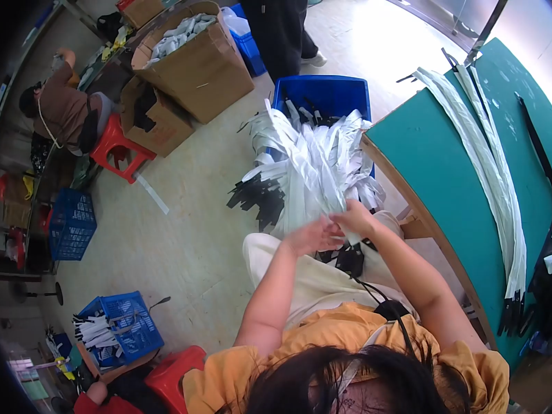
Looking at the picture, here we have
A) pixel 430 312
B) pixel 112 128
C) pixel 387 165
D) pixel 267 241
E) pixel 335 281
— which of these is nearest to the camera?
pixel 430 312

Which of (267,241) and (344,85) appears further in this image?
(344,85)

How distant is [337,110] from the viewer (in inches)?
39.36

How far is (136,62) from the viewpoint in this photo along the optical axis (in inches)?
34.32

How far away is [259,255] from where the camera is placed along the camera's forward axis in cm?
59.0

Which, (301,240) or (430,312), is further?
(301,240)

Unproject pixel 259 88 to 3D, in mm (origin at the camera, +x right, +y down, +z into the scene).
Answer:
(-130, -827, 1312)

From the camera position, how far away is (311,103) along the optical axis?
3.346 ft

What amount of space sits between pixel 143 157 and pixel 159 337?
53.48 inches

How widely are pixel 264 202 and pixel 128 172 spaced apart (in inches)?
51.81

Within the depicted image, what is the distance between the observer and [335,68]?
4.032 ft

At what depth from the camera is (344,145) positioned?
2.163 feet

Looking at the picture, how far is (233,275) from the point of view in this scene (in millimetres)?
1163

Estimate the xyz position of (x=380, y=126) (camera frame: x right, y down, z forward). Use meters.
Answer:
(0.226, -0.178, 0.402)

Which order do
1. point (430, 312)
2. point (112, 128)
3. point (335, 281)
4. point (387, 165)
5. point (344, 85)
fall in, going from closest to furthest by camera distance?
point (430, 312)
point (387, 165)
point (335, 281)
point (344, 85)
point (112, 128)

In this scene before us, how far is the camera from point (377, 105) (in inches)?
43.09

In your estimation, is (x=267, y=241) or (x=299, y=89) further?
(x=299, y=89)

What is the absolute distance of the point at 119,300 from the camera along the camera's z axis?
42.25 inches

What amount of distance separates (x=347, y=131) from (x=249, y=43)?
923 millimetres

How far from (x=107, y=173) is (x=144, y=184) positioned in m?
0.58

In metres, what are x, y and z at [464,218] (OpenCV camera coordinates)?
(0.413, 0.025, 0.327)

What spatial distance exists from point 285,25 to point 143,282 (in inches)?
69.92

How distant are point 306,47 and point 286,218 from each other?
98.1 cm
